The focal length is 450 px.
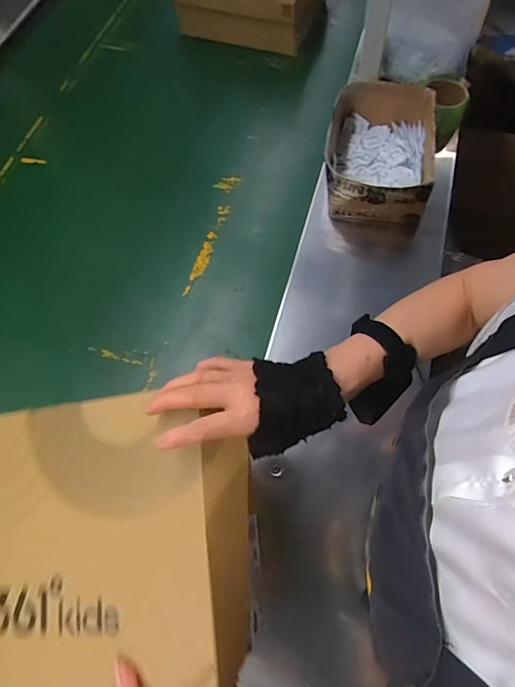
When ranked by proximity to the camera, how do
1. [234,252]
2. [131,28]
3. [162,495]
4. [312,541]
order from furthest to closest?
[131,28] > [234,252] > [312,541] > [162,495]

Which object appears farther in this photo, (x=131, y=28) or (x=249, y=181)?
(x=131, y=28)

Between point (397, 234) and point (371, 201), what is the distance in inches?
3.67

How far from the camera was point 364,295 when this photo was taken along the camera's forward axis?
2.913 feet

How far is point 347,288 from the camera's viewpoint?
89.2 centimetres

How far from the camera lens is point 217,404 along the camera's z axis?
1.198 ft

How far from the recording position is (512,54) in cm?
91.7

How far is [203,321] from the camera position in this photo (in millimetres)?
730

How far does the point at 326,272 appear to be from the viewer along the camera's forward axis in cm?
88.3

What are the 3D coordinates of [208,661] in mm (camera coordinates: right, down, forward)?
(-36, 241, 349)

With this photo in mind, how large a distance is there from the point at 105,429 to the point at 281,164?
2.226ft

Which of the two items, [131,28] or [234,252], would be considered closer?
[234,252]

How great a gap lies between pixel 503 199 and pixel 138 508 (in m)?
1.214

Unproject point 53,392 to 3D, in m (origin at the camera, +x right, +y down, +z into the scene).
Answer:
(-0.305, 0.073, 0.696)

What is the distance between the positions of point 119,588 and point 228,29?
108.2cm

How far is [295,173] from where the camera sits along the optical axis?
2.942 feet

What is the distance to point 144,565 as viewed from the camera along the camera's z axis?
0.378m

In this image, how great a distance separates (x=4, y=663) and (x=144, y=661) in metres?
0.132

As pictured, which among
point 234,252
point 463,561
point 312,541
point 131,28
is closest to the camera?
point 463,561

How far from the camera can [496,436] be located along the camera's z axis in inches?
9.12

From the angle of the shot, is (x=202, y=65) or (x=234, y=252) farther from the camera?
(x=202, y=65)

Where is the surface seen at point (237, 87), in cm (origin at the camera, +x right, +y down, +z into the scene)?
(-5.0, -65.5, 112.6)

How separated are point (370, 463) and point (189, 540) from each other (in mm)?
429
